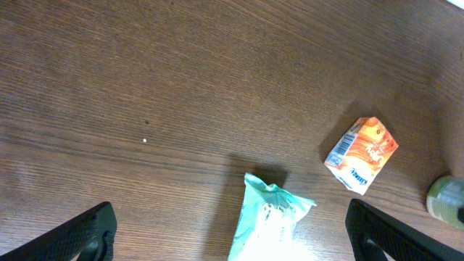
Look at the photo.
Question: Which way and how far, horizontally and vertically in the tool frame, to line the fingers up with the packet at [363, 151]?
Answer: 14.5 cm right, then 6.1 cm down

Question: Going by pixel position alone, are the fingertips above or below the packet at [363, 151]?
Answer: below

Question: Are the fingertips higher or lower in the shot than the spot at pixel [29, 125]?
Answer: lower

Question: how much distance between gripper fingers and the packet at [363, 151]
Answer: 21.8 cm

